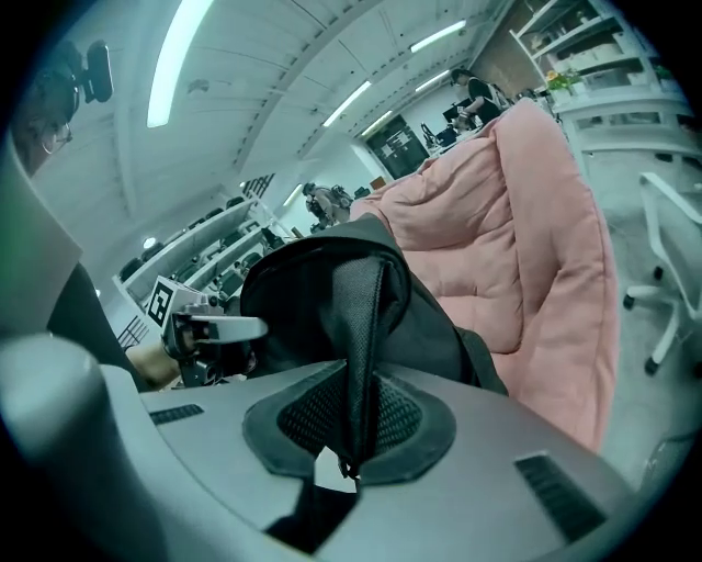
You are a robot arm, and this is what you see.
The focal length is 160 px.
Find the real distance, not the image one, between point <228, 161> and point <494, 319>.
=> I get 3.803m.
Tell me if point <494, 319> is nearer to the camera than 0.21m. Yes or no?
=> no
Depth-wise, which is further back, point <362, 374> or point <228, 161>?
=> It would be point <228, 161>.
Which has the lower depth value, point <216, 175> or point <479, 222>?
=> Point <479, 222> is closer to the camera.
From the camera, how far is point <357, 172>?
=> Close to 4.492m.
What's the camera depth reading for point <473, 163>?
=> Close to 0.271m.
